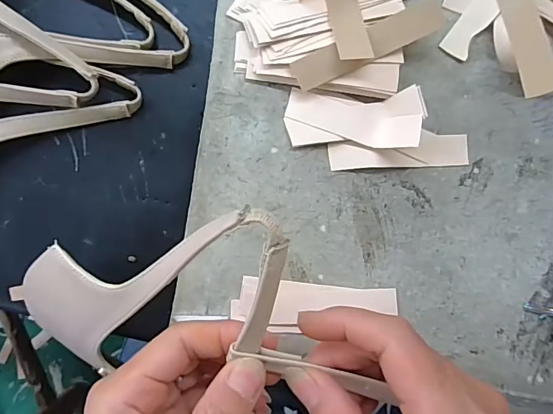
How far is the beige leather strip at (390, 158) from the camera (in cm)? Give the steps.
Edge pixels: (327, 152), (467, 147)
Real size ≈ 8.1 cm
Size in the image = √((467 - 327)² + (152 - 147)²) = 140 px
Focal length ≈ 440 px
Distance from the camera = focal length · real size / size in the image = 440 · 8.1 / 140 = 25.5 cm
